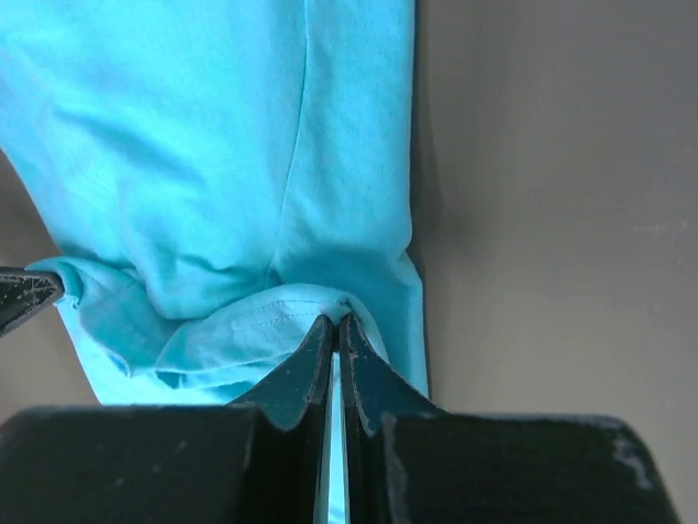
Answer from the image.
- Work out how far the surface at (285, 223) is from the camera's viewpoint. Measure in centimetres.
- 16.4 centimetres
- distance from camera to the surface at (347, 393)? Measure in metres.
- 0.086 metres
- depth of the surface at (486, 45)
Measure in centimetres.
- 12.7 centimetres
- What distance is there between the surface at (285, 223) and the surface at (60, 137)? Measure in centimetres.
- 11.8 centimetres
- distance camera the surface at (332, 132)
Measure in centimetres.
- 14.8 centimetres
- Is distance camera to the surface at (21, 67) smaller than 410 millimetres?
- yes
